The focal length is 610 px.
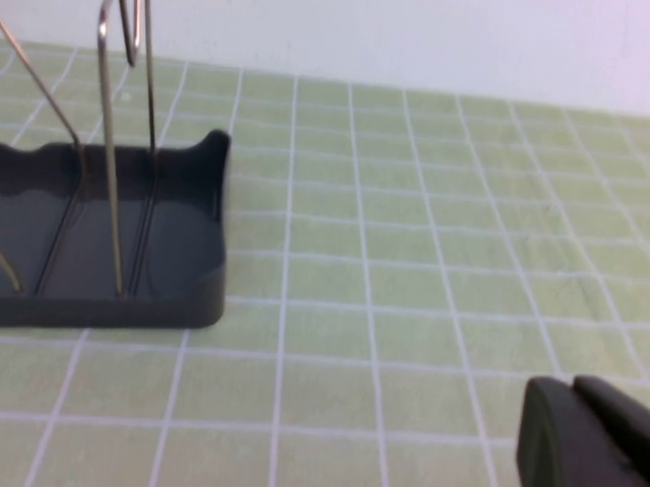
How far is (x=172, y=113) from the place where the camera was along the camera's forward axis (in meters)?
0.475

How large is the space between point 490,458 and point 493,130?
0.312m

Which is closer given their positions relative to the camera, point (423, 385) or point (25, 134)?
point (423, 385)

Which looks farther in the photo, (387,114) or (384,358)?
(387,114)

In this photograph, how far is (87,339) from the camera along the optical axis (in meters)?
0.306

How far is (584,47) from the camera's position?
1.737 feet

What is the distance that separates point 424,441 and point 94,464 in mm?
145

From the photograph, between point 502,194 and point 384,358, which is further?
point 502,194

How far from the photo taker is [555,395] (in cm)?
10.5

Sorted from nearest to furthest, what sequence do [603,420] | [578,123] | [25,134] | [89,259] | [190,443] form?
[603,420] → [190,443] → [89,259] → [25,134] → [578,123]

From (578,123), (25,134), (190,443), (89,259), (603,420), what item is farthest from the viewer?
(578,123)

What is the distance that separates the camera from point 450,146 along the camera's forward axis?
19.23 inches

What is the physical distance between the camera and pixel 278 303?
340 mm

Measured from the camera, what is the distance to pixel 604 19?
20.25 inches

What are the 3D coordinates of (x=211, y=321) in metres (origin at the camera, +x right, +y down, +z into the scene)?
(-0.058, 0.034, 0.323)

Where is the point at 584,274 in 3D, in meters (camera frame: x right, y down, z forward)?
(0.165, 0.011, 0.391)

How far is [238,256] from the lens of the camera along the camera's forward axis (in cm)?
36.4

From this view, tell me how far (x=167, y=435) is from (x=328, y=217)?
0.182 meters

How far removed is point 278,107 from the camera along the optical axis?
0.501 metres

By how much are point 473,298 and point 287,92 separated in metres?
0.257

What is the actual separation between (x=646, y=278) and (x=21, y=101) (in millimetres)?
453

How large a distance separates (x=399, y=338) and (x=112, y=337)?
0.148 metres

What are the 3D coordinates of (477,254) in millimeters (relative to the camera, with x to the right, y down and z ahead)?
(99, -2, 393)
